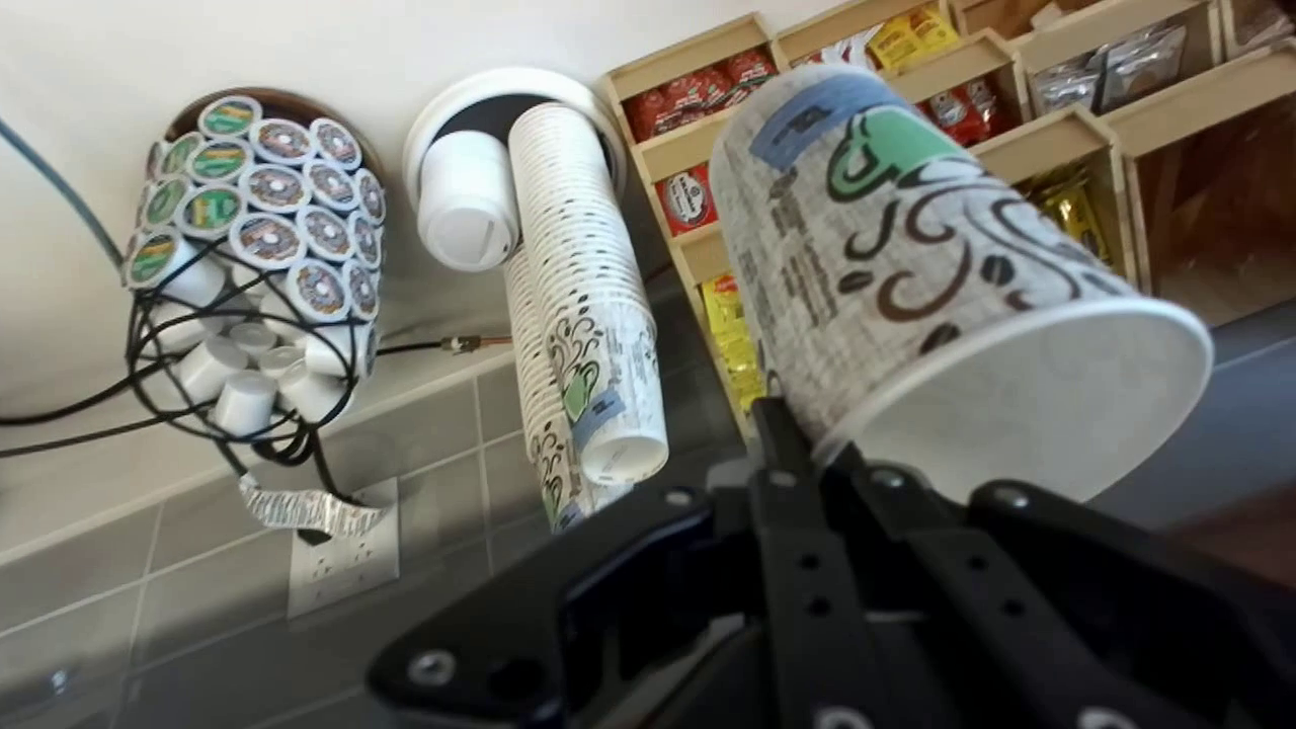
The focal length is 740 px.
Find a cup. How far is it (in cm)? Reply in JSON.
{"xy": [965, 352], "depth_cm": 12.1}
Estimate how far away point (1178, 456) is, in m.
0.607
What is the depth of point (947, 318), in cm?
12.7
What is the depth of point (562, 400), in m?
0.542
